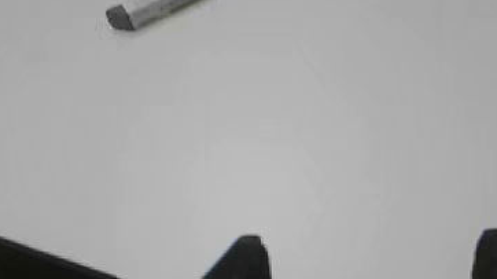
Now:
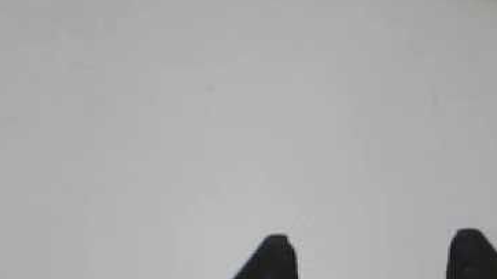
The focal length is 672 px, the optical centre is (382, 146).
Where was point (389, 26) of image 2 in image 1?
out of view
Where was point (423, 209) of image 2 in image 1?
[426, 136]
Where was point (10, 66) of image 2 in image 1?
out of view
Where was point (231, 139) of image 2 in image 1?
[222, 61]
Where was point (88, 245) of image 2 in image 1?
[78, 176]
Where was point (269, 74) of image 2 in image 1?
out of view
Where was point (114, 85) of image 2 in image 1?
[94, 1]
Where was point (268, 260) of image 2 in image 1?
on the gripper
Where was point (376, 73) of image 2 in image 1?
out of view
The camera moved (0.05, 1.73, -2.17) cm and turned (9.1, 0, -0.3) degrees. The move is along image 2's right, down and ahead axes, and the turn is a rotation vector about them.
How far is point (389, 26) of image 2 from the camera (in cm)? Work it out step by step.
Match in image 1: out of view, so can't triangulate
Depth by eye ≈ 49.2 cm
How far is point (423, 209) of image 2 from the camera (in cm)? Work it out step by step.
Match in image 1: (426, 136)
Lens distortion: small
Corrected for the turn = (426, 136) rotated by (-9.1, 0, 0.3) degrees = (426, 244)
Disparity in y = 244 − 209 = 35 px
Pixels from centre = 244 − 146 = 98 px
Depth = (focal length × move down − pixels from centre × move ahead) / disparity = (672 × 1.73 − 98 × (-2.17)) / 35 = (1162.56 − (-212.66)) / 35 = 1375.22 / 35 = 39.3 cm
